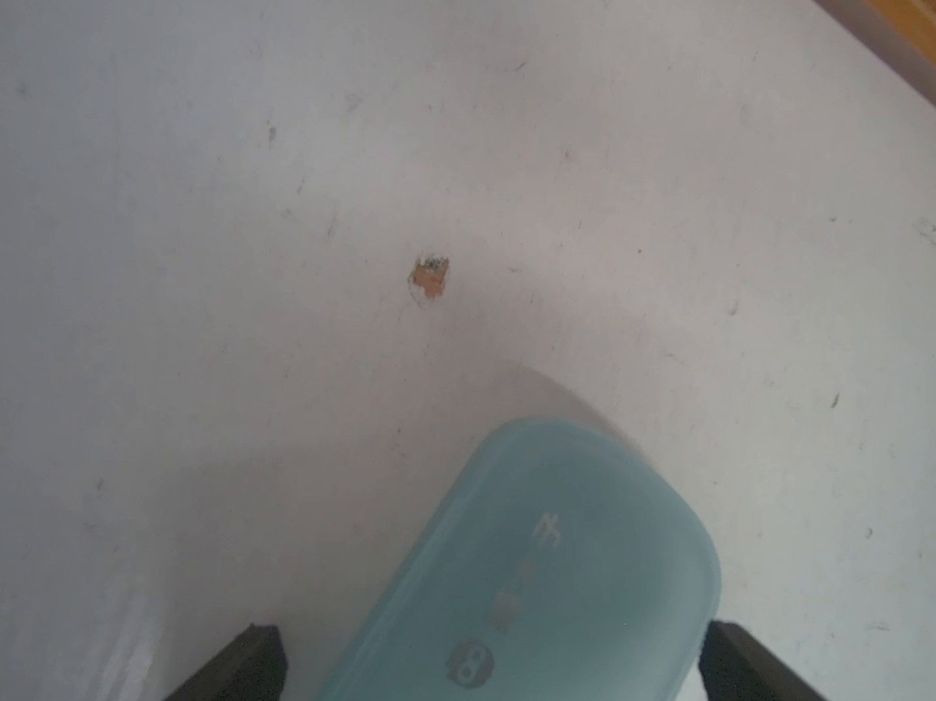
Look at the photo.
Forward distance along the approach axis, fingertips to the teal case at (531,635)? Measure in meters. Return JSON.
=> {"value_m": 0.012}
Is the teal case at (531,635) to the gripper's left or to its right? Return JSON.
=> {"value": "right"}
